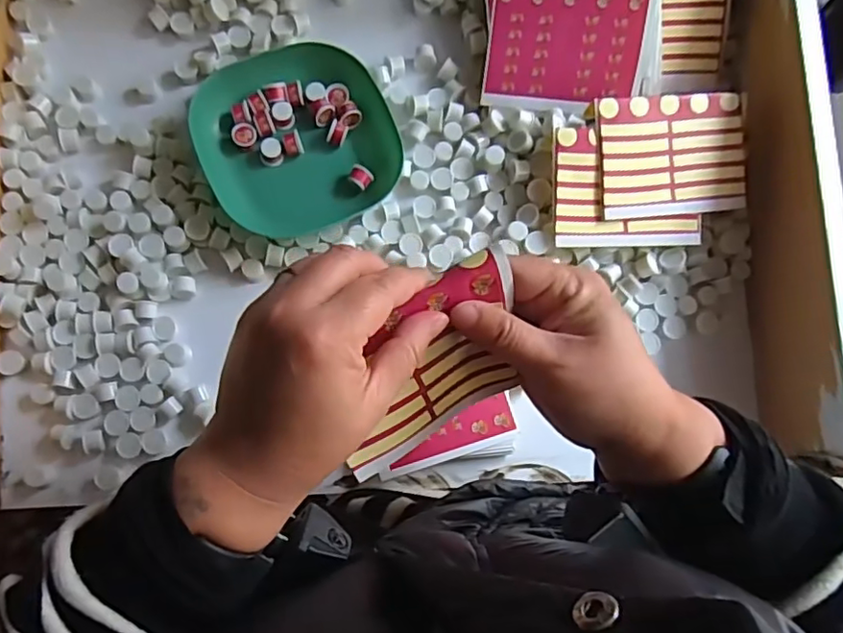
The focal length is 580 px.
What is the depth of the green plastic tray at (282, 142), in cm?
42.4
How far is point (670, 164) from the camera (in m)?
0.415
